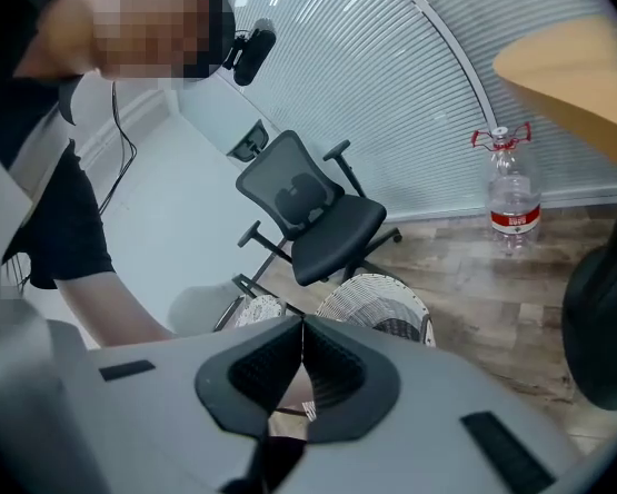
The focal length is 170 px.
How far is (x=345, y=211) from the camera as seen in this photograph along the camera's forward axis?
83.6 centimetres

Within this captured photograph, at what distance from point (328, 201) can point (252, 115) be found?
35.77 inches

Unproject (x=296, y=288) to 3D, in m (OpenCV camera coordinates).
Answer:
(-0.116, 0.400, 1.592)

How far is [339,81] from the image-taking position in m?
0.587

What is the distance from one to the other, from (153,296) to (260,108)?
2.541 meters

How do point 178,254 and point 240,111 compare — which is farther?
point 178,254

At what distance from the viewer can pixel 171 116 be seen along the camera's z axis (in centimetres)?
160.8

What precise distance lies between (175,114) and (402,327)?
328.3 cm

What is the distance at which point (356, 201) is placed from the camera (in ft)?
2.694

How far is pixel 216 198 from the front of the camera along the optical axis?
82.04 inches

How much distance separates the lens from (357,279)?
573 mm

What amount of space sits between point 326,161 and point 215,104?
3.912 feet

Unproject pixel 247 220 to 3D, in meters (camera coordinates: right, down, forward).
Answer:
(-0.880, -0.371, 2.319)

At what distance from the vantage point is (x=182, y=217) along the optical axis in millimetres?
1900

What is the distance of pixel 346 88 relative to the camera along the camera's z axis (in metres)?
0.605

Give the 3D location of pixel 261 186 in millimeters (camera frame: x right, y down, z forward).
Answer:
(-306, -396, 1039)

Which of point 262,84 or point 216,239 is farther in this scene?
point 216,239

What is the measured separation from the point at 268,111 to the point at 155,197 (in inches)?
75.40

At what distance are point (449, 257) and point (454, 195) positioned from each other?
347 millimetres

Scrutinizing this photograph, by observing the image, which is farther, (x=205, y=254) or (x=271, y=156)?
(x=205, y=254)

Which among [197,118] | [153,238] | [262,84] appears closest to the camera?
[262,84]

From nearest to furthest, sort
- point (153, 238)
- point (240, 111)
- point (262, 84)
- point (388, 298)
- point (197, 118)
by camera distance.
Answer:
1. point (388, 298)
2. point (262, 84)
3. point (240, 111)
4. point (197, 118)
5. point (153, 238)

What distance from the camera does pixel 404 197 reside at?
0.989 meters
